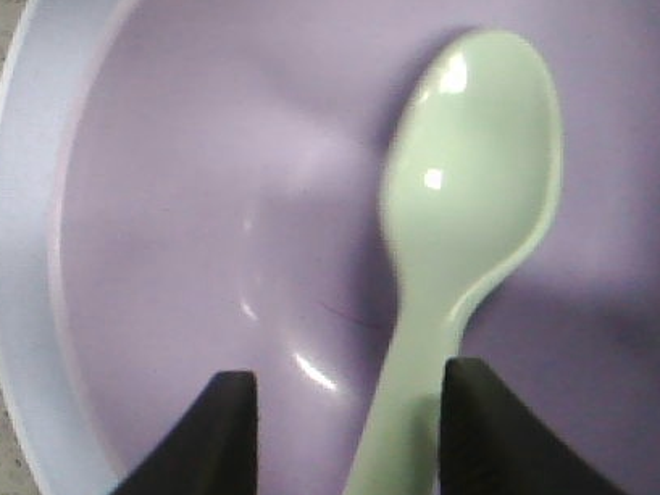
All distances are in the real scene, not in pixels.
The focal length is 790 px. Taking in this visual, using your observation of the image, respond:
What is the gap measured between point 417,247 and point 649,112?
49 millimetres

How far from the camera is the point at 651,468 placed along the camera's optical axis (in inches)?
5.21

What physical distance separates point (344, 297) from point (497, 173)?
4.6 centimetres

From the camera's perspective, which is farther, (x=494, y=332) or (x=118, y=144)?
(x=494, y=332)

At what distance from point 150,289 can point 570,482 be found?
0.106m

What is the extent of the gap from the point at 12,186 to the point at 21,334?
0.036 metres

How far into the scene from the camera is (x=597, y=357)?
156mm

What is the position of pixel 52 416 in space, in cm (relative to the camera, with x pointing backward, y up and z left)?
(-19.8, -4.1, 6.8)

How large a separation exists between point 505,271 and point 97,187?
0.077 metres

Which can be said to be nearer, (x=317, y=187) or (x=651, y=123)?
(x=651, y=123)

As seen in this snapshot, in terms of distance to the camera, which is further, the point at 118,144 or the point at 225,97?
the point at 225,97

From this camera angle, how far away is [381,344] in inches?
7.08

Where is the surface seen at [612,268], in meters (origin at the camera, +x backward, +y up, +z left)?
(-0.157, -0.004, -0.056)

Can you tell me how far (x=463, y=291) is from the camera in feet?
0.486

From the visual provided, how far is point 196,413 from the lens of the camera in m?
0.100

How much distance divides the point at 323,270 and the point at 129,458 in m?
0.058

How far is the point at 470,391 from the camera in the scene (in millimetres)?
106

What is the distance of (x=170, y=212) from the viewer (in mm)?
172

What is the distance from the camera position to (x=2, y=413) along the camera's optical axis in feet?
0.788

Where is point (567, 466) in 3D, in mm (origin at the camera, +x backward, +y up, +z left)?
(-87, -24, -26)

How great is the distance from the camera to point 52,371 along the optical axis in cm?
19.8
